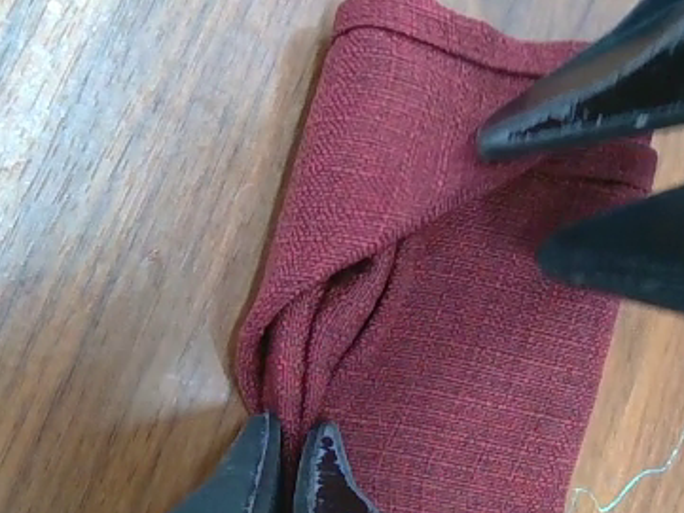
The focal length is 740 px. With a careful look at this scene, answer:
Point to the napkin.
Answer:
[455, 330]

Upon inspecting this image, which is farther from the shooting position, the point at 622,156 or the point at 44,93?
the point at 622,156

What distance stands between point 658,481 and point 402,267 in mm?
106

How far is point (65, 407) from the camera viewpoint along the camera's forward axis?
0.448ft

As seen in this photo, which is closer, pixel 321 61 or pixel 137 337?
pixel 137 337

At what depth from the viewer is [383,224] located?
145 millimetres

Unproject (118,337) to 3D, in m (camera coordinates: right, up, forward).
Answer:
(-0.043, -0.016, 0.142)

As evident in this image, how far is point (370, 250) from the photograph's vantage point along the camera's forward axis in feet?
0.472

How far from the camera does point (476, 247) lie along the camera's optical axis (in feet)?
0.520

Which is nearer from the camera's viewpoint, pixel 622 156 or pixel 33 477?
pixel 33 477

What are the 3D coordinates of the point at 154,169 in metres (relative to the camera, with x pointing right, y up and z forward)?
(-0.037, 0.017, 0.148)

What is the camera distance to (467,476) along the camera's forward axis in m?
0.154

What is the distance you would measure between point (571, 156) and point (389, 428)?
0.070 metres

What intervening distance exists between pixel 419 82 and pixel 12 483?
110 millimetres

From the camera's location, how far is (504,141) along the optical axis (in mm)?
137

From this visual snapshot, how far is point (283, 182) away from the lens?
0.523ft

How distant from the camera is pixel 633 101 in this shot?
0.102m

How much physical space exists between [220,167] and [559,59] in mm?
74
